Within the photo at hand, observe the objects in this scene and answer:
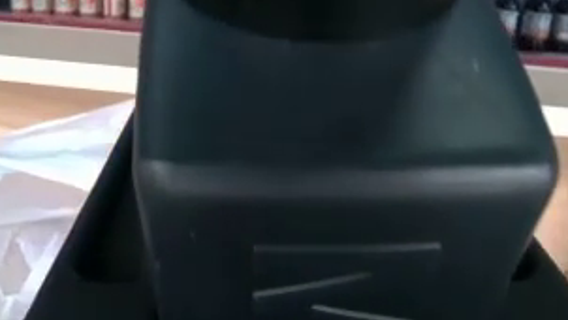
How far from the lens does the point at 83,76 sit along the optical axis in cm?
41.5

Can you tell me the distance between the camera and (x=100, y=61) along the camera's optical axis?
0.42 metres

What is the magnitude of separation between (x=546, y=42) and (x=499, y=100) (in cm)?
171.0

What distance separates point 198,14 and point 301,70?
13 millimetres

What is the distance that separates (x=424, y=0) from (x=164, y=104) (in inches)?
1.07

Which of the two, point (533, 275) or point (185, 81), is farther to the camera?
point (533, 275)

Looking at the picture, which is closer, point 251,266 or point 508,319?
point 251,266

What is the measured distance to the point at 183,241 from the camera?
55 millimetres

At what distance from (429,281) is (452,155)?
0.01 meters

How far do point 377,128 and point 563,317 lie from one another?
42 mm

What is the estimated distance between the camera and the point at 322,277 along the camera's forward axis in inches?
2.36

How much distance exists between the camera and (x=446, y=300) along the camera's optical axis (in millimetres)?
64

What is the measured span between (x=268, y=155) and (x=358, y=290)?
0.060ft

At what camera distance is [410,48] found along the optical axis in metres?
0.06

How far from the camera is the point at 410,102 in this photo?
0.06 meters

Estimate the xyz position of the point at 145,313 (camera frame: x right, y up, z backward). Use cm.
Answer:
(-1.7, -1.8, -7.4)

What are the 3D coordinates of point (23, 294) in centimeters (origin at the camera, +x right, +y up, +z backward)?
(-18.6, -9.5, -42.9)

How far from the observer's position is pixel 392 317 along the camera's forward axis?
0.07 m

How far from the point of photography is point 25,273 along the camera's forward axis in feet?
1.46

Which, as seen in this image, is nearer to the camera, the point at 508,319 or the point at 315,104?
the point at 315,104

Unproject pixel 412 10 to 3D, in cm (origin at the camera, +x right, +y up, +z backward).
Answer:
(1.2, 1.5, -6.1)
